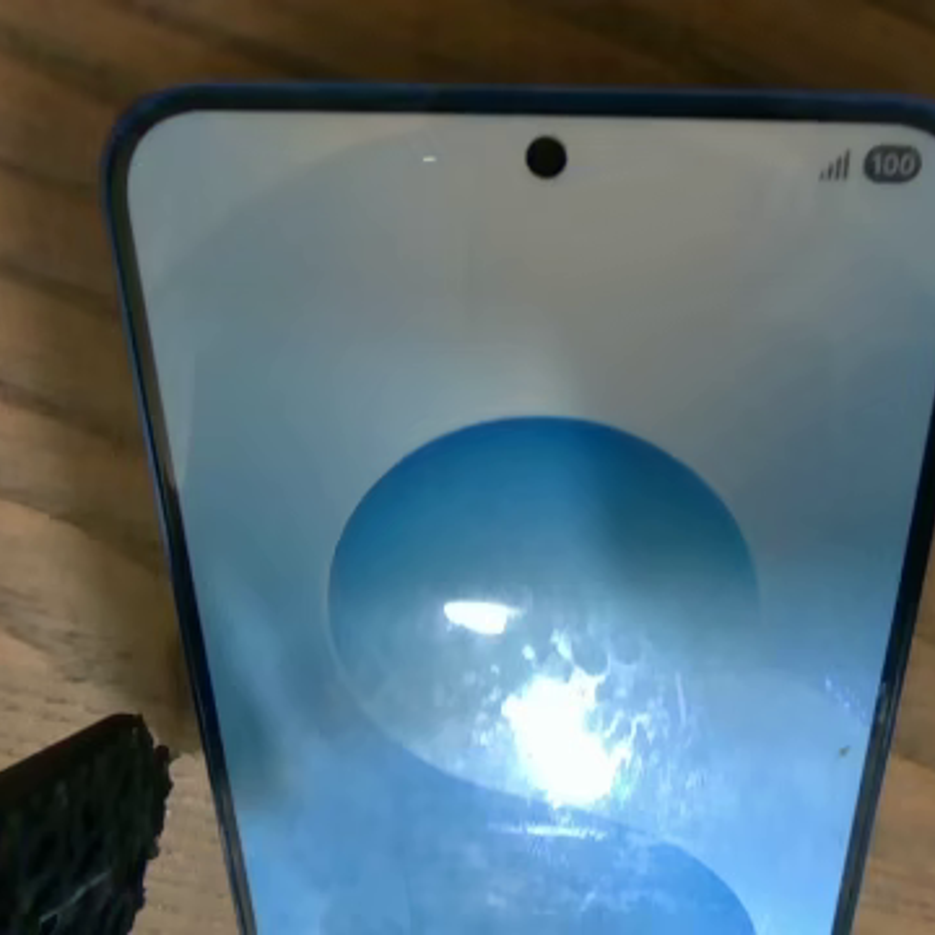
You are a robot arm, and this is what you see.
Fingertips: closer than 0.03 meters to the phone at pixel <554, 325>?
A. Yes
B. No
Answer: B.
